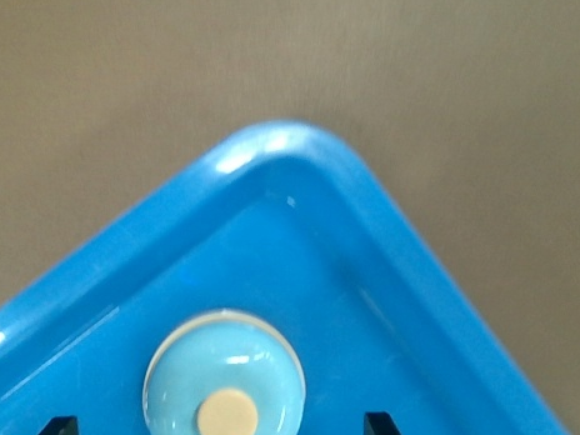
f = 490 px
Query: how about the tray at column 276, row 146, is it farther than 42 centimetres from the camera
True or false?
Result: false
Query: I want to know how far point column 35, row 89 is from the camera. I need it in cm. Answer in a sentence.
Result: In this image, the depth of point column 35, row 89 is roughly 19.7 centimetres.
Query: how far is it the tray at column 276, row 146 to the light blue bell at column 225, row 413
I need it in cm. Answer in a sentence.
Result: The 3D distance between the tray at column 276, row 146 and the light blue bell at column 225, row 413 comes to 9.5 centimetres.
